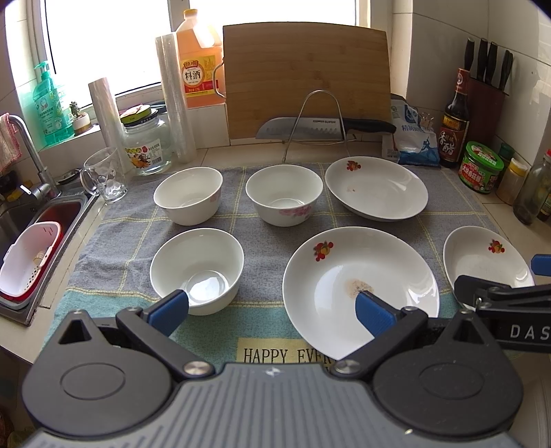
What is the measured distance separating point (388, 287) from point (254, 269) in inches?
6.65

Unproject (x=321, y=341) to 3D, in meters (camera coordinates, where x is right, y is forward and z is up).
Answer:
(0.048, 0.235, -0.108)

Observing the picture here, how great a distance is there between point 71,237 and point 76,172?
0.977 feet

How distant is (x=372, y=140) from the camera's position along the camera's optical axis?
1.926 feet

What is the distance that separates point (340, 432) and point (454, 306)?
316mm

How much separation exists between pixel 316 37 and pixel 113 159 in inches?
18.66

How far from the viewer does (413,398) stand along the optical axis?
0.043 m

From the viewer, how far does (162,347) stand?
6.8 centimetres

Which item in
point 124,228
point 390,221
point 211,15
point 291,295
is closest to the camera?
point 291,295

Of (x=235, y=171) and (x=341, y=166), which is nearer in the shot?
(x=341, y=166)

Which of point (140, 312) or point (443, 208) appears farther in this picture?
point (443, 208)

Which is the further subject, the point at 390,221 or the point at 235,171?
the point at 235,171

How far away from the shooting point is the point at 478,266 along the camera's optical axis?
28.9 centimetres

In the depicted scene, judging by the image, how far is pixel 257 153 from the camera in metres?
0.554

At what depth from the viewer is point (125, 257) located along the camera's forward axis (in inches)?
13.66

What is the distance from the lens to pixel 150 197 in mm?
454

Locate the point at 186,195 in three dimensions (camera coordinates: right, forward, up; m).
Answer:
(-0.146, 0.419, 0.062)

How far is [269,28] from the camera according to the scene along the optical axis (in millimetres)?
394

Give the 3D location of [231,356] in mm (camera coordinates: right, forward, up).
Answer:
(-43, 246, -130)

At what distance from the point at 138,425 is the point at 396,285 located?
309 millimetres

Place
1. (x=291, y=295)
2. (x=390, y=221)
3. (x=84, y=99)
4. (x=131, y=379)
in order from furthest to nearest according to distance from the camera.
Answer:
(x=84, y=99), (x=390, y=221), (x=291, y=295), (x=131, y=379)

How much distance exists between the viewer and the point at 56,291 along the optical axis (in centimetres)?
30.3

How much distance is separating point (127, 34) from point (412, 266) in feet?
2.813
